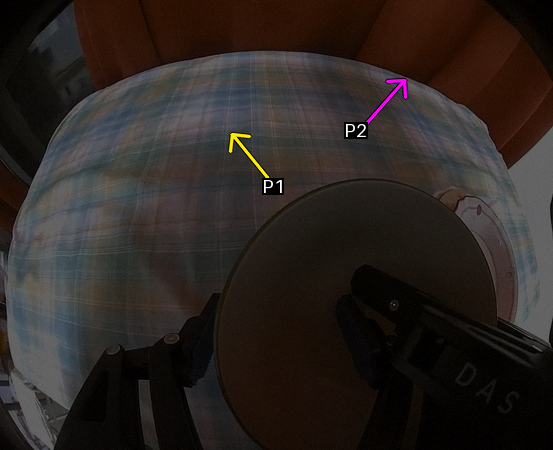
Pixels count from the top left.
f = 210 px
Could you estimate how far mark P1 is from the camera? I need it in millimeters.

217 millimetres

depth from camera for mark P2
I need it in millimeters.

329 millimetres

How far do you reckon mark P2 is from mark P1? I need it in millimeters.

453 millimetres

